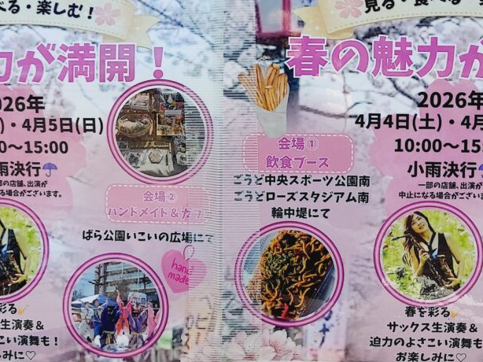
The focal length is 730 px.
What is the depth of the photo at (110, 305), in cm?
50.2
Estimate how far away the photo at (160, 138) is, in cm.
49.7
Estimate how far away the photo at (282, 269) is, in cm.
49.2
